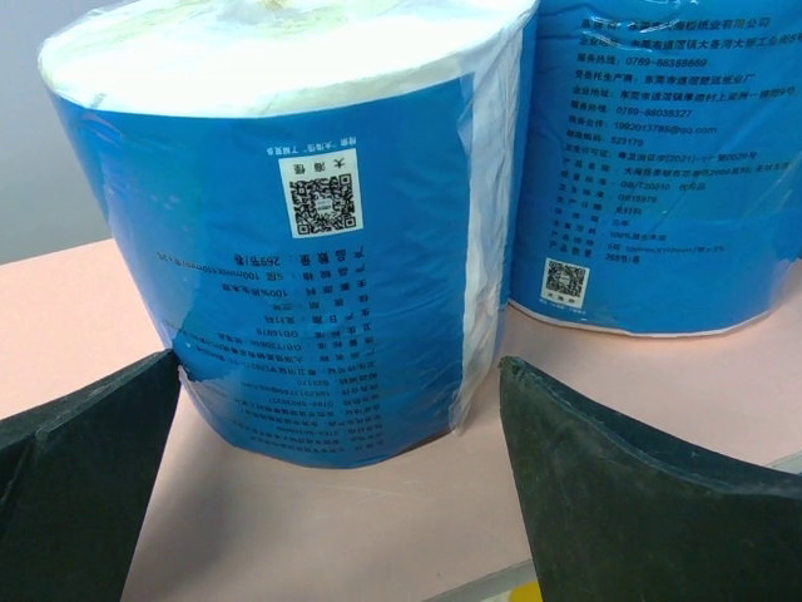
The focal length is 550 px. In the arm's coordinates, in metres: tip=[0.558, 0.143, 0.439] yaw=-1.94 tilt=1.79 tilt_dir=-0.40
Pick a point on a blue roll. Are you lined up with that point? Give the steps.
Blue roll: pixel (316, 251)
Where the gripper would land, going straight down: (334, 366)
Error right in the picture ≈ 0.006 m, ignoring height (the point only appears left of the landing spot because of the viewpoint)
Error up in the picture ≈ -0.021 m, ignoring height (the point only appears above the landing spot because of the viewpoint)
Picture right, in the arm's axes = (cos(yaw), sin(yaw)) = (cos(-1.94), sin(-1.94)) = (-0.361, -0.933)
Picture up, in the arm's axes = (-sin(yaw), cos(yaw)) = (0.933, -0.361)
Move = error right · picture right + error up · picture up = 0.006 · (-0.361, -0.933) + (-0.021) · (0.933, -0.361) = (-0.022, 0.002) m
New position = tip + move = (0.558, 0.143) + (-0.022, 0.002) = (0.536, 0.145) m
Length of the move = √((-0.022)² + 0.002²) = 0.022 m
Lined up (within 0.02 m)? 0.022 ≥ 0.02, so no
